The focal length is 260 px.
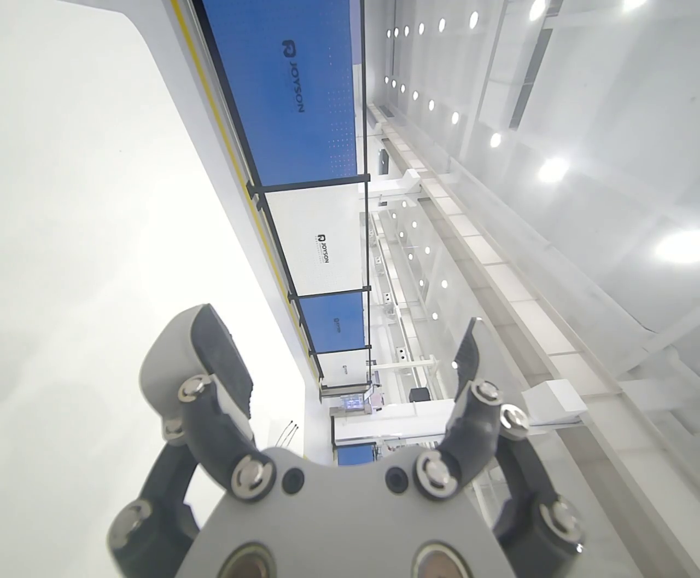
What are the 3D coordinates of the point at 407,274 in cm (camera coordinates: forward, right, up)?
(634.5, 158.5, 79.7)

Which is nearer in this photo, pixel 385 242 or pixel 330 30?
pixel 330 30

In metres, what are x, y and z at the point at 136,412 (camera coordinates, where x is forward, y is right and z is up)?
(0.232, -0.200, -0.101)

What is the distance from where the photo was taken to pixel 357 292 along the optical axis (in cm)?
288.8

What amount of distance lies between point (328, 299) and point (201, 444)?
2888 mm

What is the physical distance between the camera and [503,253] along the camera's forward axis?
3.812 metres

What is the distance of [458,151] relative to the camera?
4.363m

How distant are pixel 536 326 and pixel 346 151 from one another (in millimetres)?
3159

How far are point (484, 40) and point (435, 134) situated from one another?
174.8cm

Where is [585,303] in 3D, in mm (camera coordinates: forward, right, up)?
(2740, 2706, 29)

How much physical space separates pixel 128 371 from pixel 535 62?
427.5 cm

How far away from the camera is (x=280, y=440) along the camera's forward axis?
25.51 inches

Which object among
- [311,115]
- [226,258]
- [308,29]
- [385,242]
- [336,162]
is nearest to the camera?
[226,258]

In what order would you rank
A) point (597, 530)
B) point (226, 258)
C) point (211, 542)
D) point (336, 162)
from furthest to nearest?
point (597, 530) → point (336, 162) → point (226, 258) → point (211, 542)

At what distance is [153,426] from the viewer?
25.1 cm

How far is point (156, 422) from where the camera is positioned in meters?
0.255

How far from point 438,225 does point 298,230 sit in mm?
3897

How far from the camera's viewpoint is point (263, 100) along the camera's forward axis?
70.59 inches

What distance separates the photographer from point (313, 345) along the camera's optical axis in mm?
3561

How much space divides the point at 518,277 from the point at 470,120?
2.588 meters

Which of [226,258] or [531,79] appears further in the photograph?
[531,79]

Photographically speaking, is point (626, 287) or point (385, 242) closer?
point (626, 287)

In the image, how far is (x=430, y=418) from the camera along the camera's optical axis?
373.8cm
